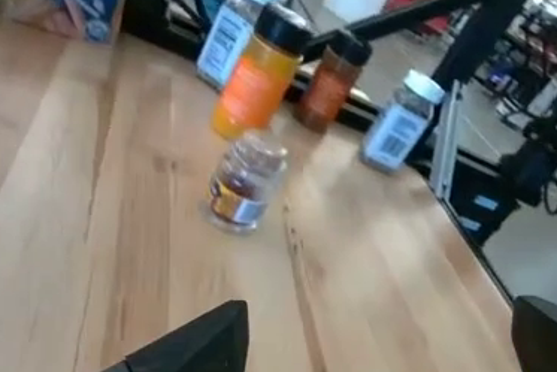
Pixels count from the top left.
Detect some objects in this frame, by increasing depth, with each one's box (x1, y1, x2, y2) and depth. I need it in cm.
- small glass jar: [206, 130, 287, 233]; 30.2 cm
- orange spice bottle: [212, 3, 312, 140]; 38.9 cm
- brown spice bottle: [294, 30, 372, 133]; 50.0 cm
- small glass jar: [360, 70, 445, 172]; 51.2 cm

